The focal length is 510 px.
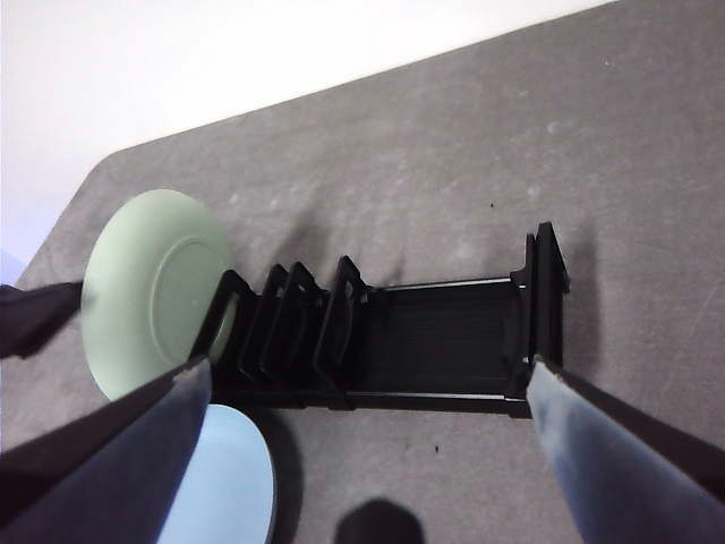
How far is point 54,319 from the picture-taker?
1.176ft

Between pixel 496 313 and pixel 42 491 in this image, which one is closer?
pixel 42 491

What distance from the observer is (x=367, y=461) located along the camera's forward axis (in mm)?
408

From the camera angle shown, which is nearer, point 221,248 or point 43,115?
point 221,248

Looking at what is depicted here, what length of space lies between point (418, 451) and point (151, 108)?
773 mm

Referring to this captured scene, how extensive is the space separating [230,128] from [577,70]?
1.768ft

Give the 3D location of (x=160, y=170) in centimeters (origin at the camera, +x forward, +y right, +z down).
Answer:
(86.7, -35.7, -16.9)

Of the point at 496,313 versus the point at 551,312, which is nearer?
the point at 551,312

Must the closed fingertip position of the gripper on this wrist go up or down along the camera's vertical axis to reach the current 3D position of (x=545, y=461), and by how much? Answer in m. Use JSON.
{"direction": "down", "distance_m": 0.106}

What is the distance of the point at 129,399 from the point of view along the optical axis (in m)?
0.101

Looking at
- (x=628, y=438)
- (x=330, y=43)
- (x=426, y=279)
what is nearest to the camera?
(x=628, y=438)

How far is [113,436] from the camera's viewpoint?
0.285 feet

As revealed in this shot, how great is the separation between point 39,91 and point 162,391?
1024 millimetres

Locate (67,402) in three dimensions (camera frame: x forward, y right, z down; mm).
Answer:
(616, -365, 159)

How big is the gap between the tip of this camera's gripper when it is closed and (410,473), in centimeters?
28.6

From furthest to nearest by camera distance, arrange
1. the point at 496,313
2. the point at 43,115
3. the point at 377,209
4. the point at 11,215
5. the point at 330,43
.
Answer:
the point at 11,215 → the point at 43,115 → the point at 330,43 → the point at 377,209 → the point at 496,313

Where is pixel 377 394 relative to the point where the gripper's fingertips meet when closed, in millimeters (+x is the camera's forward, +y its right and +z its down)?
(281, 5, 75)

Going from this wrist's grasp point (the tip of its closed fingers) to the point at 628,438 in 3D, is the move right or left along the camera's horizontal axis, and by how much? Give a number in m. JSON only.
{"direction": "right", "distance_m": 0.046}

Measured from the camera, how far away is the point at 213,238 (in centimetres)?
48.3

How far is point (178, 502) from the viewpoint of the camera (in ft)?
1.514

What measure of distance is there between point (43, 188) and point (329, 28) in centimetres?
79.5

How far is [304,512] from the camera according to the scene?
0.406m

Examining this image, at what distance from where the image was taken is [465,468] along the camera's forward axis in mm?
373

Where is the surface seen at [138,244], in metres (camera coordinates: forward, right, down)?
(0.397, -0.180, -0.020)

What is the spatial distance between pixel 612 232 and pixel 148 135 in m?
0.830

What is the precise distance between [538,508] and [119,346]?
0.317 metres

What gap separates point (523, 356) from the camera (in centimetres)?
32.2
